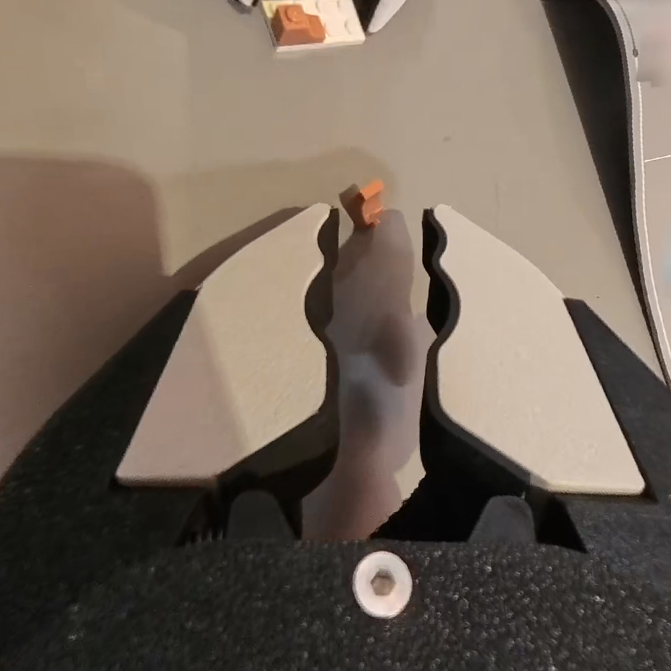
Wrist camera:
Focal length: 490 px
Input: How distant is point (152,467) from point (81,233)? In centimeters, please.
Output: About 8.3 centimeters
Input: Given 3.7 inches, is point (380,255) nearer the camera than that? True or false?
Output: False
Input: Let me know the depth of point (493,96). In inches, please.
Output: About 6.8 inches
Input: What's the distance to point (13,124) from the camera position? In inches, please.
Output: About 4.8 inches
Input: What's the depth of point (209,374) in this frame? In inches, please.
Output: About 3.2 inches
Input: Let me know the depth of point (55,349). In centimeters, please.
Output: About 12.7 centimeters
